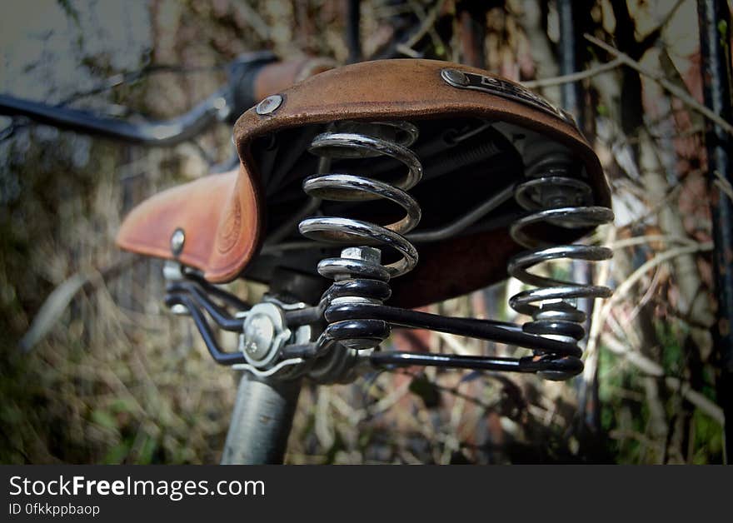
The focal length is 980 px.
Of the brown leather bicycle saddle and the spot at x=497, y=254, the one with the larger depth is the spot at x=497, y=254.
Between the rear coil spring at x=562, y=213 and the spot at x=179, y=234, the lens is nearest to the rear coil spring at x=562, y=213.
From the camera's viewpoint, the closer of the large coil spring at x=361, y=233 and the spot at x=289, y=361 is the large coil spring at x=361, y=233.
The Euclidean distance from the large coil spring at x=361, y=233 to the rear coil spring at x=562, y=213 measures 98 mm.
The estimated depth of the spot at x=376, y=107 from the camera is 381 mm.
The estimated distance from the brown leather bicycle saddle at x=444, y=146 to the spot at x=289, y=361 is 129 mm.
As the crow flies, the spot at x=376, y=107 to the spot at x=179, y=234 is 197 mm.
